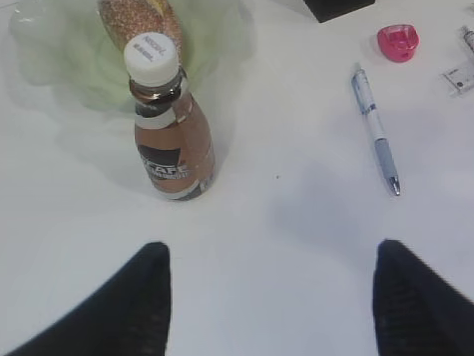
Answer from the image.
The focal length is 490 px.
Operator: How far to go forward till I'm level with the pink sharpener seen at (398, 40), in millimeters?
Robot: Approx. 409 millimeters
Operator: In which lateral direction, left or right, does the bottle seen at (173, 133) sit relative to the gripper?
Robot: Left
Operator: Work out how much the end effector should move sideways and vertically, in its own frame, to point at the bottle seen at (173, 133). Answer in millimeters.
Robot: 67 millimeters left, 42 millimeters down
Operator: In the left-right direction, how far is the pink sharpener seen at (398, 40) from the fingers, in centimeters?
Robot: 13.3 centimeters right
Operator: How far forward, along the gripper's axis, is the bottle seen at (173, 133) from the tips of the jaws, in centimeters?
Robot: Approx. 22.3 centimeters
